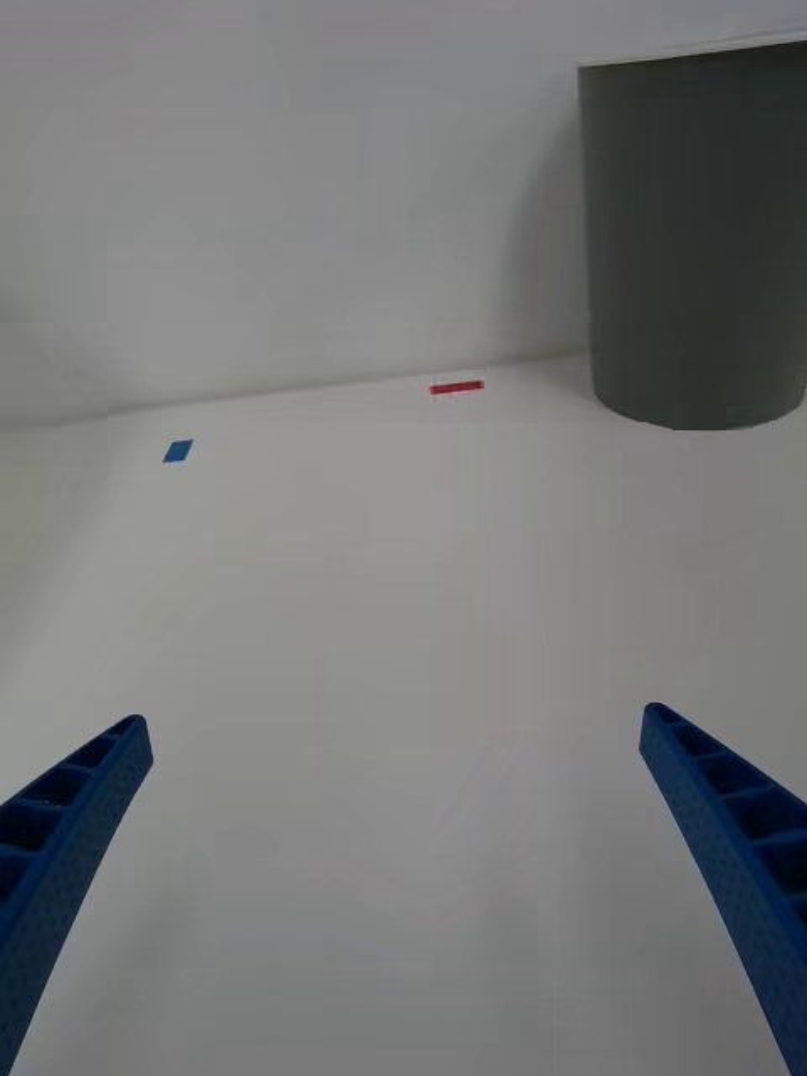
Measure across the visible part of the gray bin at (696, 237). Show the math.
Real size ≈ 22.8 cm
Edges: (692, 54), (692, 429)
Size in pixels = 429 - 54 = 375 px
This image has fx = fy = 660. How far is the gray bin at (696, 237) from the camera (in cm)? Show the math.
Depth = focal length * real size / size in pixels = 660 * 22.8 / 375 = 40.1 cm
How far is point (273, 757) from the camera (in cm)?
29.0
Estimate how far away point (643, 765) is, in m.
0.264
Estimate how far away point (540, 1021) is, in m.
0.199
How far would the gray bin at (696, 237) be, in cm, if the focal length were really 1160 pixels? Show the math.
Depth = focal length * real size / size in pixels = 1160 * 22.8 / 375 = 70.5 cm
